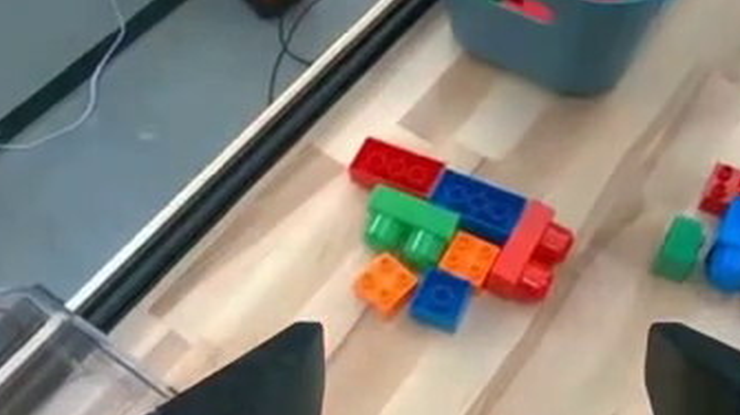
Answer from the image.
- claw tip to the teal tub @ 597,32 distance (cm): 42.6
